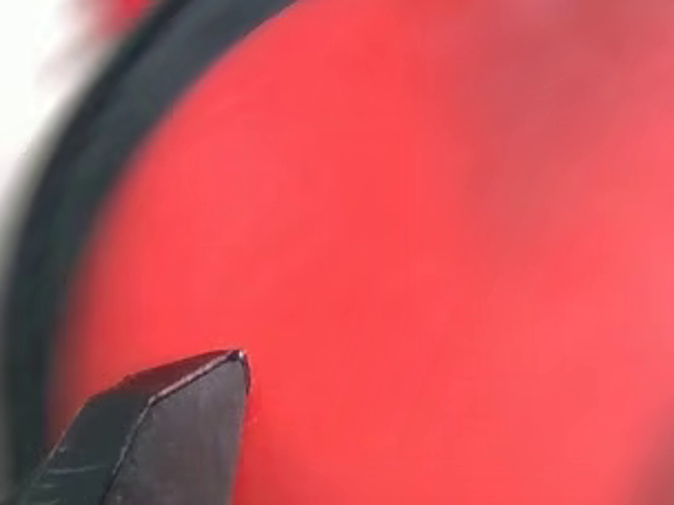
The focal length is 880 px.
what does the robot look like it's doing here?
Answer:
reaching toward a red object
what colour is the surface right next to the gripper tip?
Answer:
red
At what distance from the camera does the surface at (655, 107) appear, in inches? Use a full sentence.
Answer:
The distance between the lens and the surface at (655, 107) is 4.8 inches.
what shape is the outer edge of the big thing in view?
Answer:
curved, like part of a circle
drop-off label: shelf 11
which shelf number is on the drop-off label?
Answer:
The drop-off label says shelf 11.
